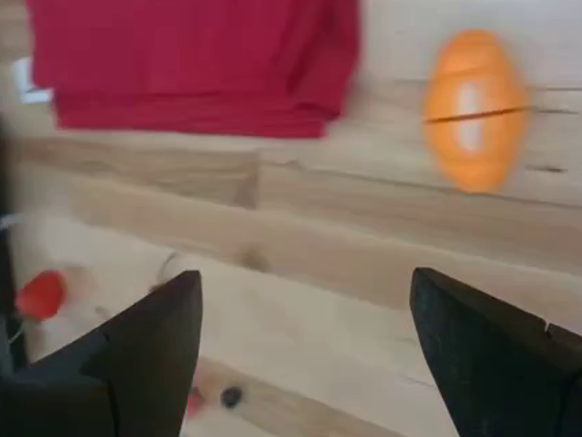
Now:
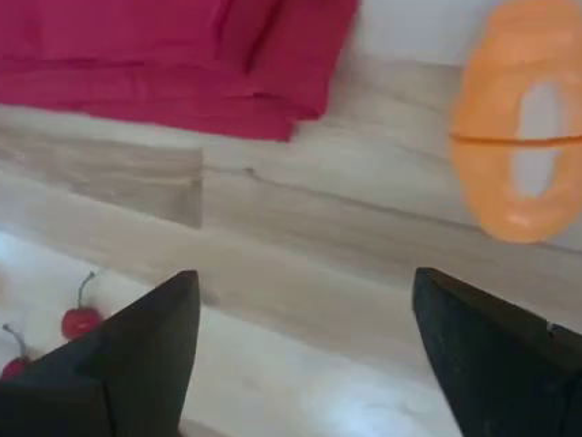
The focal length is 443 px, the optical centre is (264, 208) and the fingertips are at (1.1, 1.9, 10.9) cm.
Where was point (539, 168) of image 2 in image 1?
[475, 135]
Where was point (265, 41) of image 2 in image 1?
[302, 70]
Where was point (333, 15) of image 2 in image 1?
[345, 50]
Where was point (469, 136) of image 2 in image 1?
[433, 119]
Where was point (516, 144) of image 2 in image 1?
[460, 121]
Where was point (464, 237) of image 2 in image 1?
[444, 199]
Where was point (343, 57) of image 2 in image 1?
[352, 78]
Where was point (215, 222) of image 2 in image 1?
[268, 204]
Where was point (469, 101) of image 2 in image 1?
[433, 98]
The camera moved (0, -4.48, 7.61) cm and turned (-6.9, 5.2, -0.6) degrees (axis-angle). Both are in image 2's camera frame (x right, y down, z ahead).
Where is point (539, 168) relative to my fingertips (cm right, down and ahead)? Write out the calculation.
In image 1: (475, 135)
Lens distortion: small
Corrected for the turn = (475, 135) rotated by (6.9, -5.2, 0.6) degrees = (433, 85)
Shift in x = 433 - 539 = -106 px
Pixels from centre = 433 - 264 = 169 px
Depth = (focal length * move right - pixels from centre * move ahead) / shift = (443 * 0 - 169 * 7.61) / (-106) = (0 - 1286.09) / (-106) = -1286.09 / (-106) = 12.1 cm
Right of the camera = (x - centre x) * depth / focal length = (539 - 264) * 12.1 / 443 = 7.5 cm
Down from the camera = (y - centre y) * depth / focal length = (168 - 208) * 12.1 / 443 = -1.1 cm
From the fingertips = (right, down, depth) - fingertips = (7.5, -1.1, 12.1) - (1.1, 1.9, 10.9) = (6.4, -3.0, 1.2) cm
Is that point where the fingertips would close? no
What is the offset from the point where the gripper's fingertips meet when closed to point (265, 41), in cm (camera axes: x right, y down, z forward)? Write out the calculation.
In image 1: (302, 70)
Lens distortion: small
Corrected for the turn = (302, 70) rotated by (6.9, -5.2, 0.6) degrees = (264, 10)
Shift in y = 10 - 41 = -31 px
Pixels from centre = 10 - 208 = -198 px
Depth = (focal length * move down - pixels from centre * move ahead) / shift = (443 * (-4.48) - (-198) * 7.61) / (-31) = (-1984.64 - (-1506.78)) / (-31) = -477.86 / (-31) = 15.4 cm
Right of the camera = (x - centre x) * depth / focal length = (265 - 264) * 15.4 / 443 = 0.0 cm
Down from the camera = (y - centre y) * depth / focal length = (41 - 208) * 15.4 / 443 = -5.8 cm
From the fingertips = (right, down, depth) - fingertips = (0.0, -5.8, 15.4) - (1.1, 1.9, 10.9) = (-1.1, -7.7, 4.5) cm
Is that point where the fingertips would close? no
